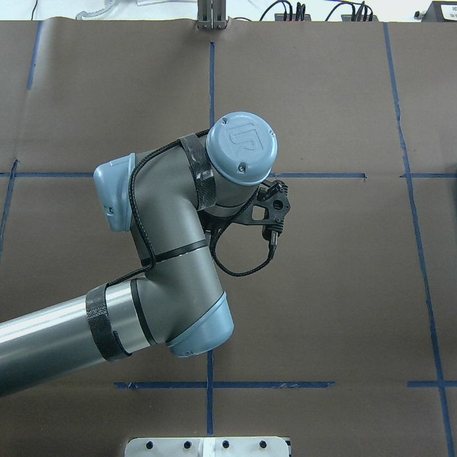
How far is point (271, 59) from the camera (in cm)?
100.3
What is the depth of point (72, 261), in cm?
83.1
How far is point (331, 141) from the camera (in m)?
0.931
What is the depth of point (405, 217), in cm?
86.5
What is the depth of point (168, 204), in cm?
45.3
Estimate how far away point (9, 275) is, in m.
0.822
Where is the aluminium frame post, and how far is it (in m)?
(211, 14), 0.992 m
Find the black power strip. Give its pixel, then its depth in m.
(278, 11), 1.184 m
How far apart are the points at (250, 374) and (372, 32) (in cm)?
81.3
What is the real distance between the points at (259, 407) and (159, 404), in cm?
16.8
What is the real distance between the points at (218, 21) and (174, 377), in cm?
76.6
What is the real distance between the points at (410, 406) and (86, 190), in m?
0.713
